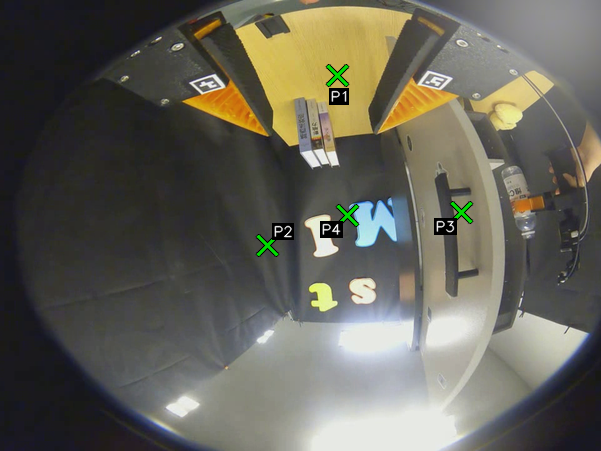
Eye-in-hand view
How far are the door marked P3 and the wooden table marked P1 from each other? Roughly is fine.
54 centimetres

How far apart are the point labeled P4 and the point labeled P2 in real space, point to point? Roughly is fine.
53 centimetres

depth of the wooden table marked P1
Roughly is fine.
42 centimetres

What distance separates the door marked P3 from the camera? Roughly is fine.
17 centimetres

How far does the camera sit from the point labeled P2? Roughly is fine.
120 centimetres

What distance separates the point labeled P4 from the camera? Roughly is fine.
117 centimetres

